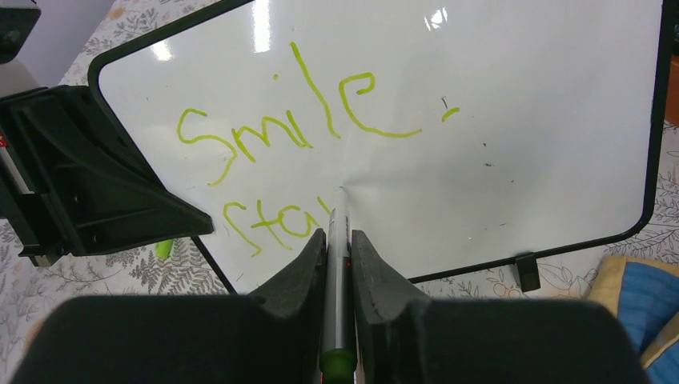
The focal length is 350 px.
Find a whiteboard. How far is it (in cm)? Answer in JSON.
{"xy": [458, 107], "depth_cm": 19.9}
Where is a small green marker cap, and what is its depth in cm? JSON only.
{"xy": [338, 359], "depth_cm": 7.9}
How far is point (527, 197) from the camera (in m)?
0.224
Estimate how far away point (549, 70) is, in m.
0.184
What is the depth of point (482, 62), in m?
0.183
